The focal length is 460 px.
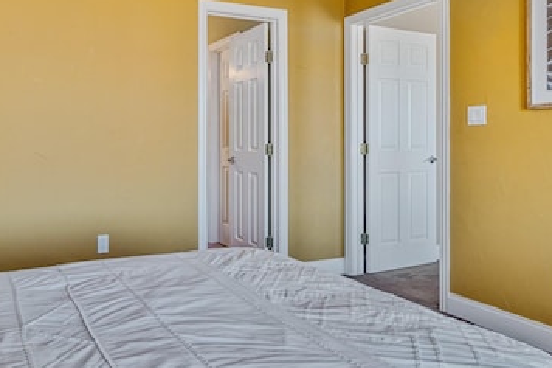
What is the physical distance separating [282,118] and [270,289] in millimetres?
2294

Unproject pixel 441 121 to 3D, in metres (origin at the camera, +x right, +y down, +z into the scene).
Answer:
(1.03, -0.41, 3.20)

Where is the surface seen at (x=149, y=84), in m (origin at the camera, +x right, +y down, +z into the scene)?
(-0.86, -0.67, 3.00)

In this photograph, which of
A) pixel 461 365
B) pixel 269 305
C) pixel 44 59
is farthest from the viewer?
pixel 44 59

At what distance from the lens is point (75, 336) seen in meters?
1.08

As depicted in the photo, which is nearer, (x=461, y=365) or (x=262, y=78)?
(x=461, y=365)

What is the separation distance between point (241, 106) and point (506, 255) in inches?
90.4

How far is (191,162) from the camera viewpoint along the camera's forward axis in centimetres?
322

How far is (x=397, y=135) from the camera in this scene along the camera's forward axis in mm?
4174

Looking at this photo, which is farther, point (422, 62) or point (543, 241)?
point (422, 62)

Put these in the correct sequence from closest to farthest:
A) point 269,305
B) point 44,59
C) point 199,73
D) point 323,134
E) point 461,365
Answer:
point 461,365
point 269,305
point 44,59
point 199,73
point 323,134

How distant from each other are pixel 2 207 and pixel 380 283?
9.16 ft

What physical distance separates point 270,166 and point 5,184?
6.45ft

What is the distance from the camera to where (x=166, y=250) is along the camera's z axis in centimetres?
314

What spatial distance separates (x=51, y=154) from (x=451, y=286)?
2.64m

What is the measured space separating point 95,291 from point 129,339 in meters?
0.39

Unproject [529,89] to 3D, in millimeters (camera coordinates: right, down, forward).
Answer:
(1312, -514, 2705)

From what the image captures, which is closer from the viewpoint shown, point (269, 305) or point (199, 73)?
point (269, 305)

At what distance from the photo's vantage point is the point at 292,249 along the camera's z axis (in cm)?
375

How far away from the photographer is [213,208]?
484 centimetres

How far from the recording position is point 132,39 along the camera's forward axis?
2899 millimetres

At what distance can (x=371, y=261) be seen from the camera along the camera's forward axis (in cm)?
406

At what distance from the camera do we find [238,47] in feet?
13.6
